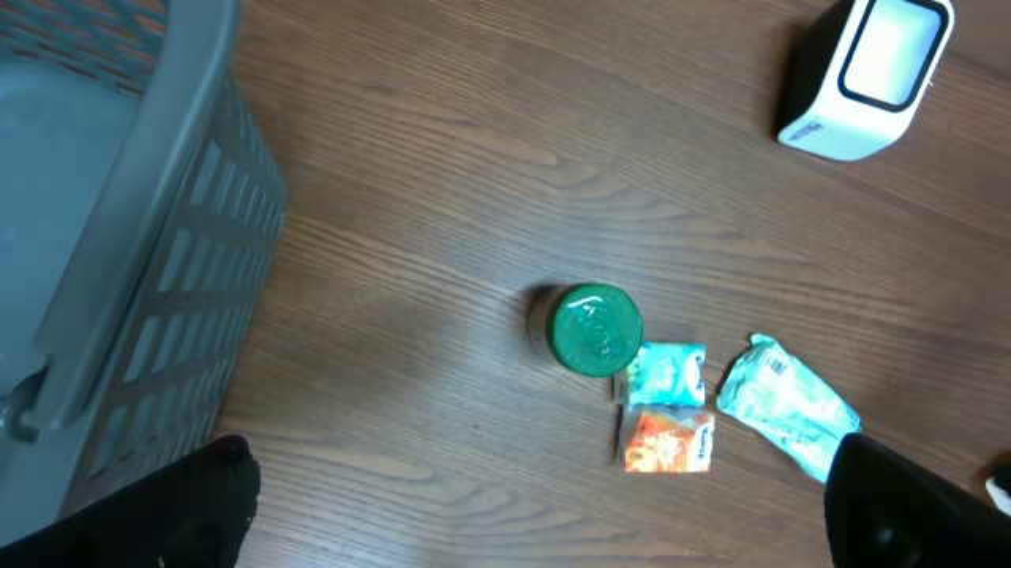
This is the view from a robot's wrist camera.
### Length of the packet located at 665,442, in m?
About 0.073m

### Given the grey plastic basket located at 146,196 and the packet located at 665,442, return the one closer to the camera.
The grey plastic basket

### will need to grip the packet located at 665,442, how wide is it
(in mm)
About 52mm

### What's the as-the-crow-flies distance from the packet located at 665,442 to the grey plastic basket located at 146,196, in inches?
About 15.1in

